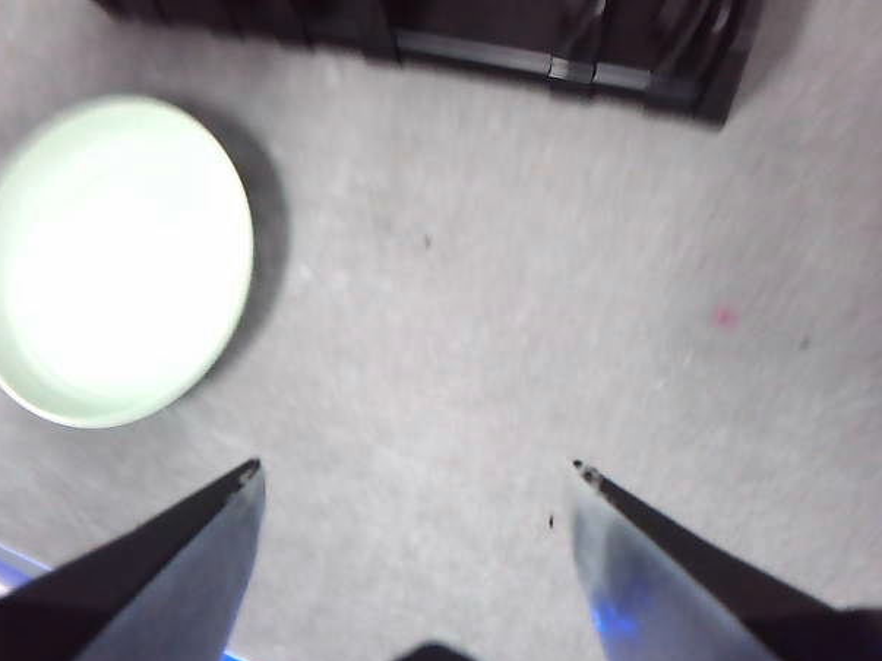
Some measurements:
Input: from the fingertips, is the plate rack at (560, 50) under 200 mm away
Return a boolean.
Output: False
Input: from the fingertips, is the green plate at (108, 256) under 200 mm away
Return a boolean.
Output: False
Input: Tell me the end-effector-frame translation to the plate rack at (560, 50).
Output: 72 mm to the right, 93 mm up, 267 mm forward
